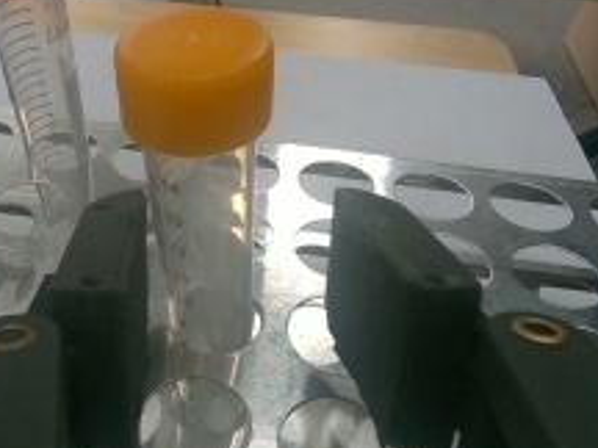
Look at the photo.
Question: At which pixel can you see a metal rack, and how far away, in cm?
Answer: x=580, y=233, 14.1cm

